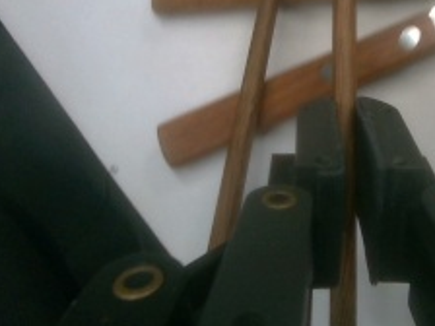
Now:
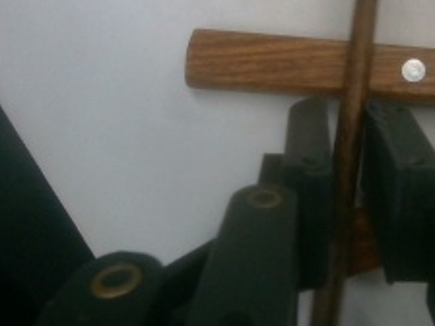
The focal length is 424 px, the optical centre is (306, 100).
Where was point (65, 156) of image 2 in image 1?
[68, 79]
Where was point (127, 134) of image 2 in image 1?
[113, 57]
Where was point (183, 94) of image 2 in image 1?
[152, 23]
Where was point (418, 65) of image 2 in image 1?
out of view
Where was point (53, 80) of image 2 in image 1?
[59, 28]
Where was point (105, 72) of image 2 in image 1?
[97, 17]
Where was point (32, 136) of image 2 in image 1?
[44, 69]
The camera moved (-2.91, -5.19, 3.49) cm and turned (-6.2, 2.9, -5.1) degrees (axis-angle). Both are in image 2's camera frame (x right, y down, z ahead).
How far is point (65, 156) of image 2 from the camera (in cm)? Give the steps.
Same point in image 1: (68, 79)
Lens distortion: small
Corrected for the turn = (68, 79) rotated by (6.2, -2.9, 5.1) degrees = (40, 8)
Disparity in y = 8 - 156 = -148 px
Pixels from centre = 8 - 100 = -92 px
Depth = (focal length * move down - pixels from centre * move ahead) / disparity = (424 * (-5.19) - (-92) * 3.49) / (-148) = (-2200.56 - (-321.08)) / (-148) = -1879.48 / (-148) = 12.7 cm
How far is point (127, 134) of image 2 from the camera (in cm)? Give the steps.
Same point in image 1: (113, 57)
Lens distortion: small
Corrected for the turn = (113, 57) rotated by (6.2, -2.9, 5.1) degrees = (89, -11)
Disparity in y = -11 - 134 = -145 px
Pixels from centre = -11 - 100 = -111 px
Depth = (focal length * move down - pixels from centre * move ahead) / disparity = (424 * (-5.19) - (-111) * 3.49) / (-145) = (-2200.56 - (-387.39)) / (-145) = -1813.17 / (-145) = 12.5 cm
